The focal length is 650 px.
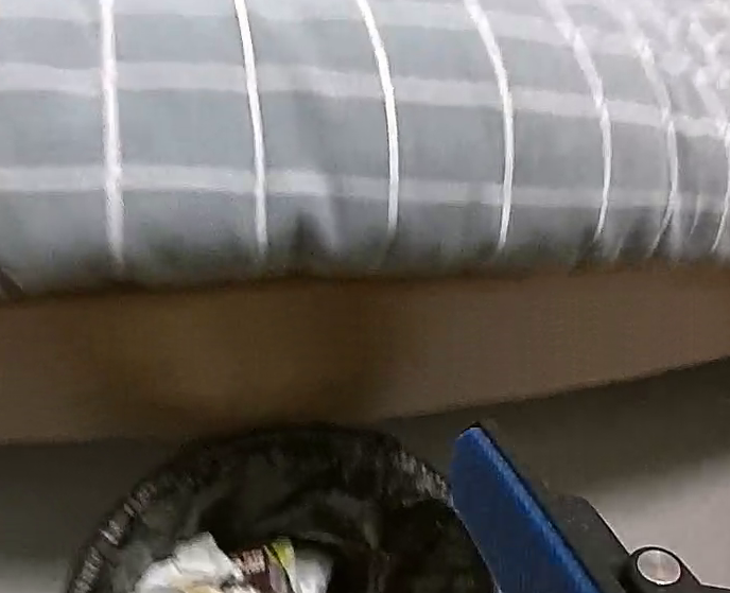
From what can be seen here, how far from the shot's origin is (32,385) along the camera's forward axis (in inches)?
12.07

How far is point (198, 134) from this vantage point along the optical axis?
0.675ft

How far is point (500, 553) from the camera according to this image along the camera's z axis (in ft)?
0.330

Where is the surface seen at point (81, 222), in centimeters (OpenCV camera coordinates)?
(-9.0, -2.4, 19.2)

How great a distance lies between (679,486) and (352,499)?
1.862ft

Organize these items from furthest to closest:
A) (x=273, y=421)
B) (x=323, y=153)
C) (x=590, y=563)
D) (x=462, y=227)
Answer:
1. (x=273, y=421)
2. (x=462, y=227)
3. (x=323, y=153)
4. (x=590, y=563)

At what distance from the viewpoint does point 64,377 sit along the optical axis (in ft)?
0.998

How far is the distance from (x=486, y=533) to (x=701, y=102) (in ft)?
0.923

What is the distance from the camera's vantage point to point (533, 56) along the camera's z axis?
0.253m

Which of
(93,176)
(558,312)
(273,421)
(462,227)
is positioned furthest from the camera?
(273,421)

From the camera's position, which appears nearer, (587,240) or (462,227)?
(462,227)

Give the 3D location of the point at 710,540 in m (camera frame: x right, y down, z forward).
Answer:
(0.486, 0.320, 0.749)

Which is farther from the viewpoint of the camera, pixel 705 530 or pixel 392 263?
pixel 705 530

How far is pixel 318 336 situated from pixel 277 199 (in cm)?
11.8

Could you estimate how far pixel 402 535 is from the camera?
44.1 centimetres

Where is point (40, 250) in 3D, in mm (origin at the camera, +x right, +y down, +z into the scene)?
(-104, -14, 192)

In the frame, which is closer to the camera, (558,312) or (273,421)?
(558,312)

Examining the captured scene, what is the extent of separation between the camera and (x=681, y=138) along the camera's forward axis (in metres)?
0.283

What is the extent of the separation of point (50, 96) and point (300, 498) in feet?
1.115

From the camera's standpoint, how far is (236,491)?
0.436 meters

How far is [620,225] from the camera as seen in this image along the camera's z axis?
0.899 feet

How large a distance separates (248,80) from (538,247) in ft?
0.439

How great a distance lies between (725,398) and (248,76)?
921mm
